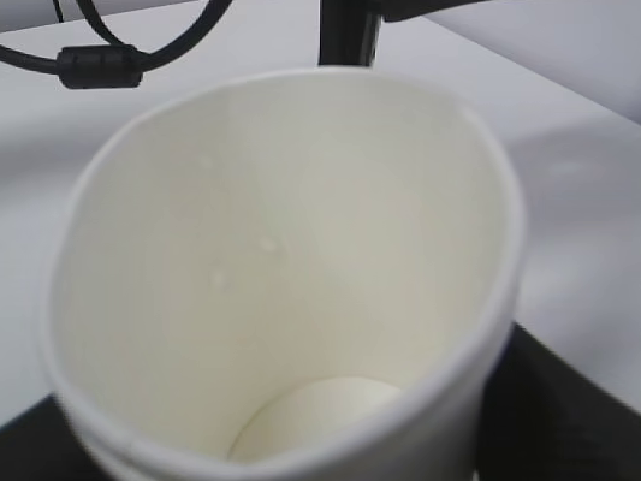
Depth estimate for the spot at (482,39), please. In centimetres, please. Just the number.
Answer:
50.6
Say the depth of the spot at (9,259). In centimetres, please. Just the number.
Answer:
31.0
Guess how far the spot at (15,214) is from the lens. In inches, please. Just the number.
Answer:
13.5
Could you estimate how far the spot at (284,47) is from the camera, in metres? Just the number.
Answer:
0.530
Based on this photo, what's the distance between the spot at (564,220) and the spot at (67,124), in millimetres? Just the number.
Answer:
343
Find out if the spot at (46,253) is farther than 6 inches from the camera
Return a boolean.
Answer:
true
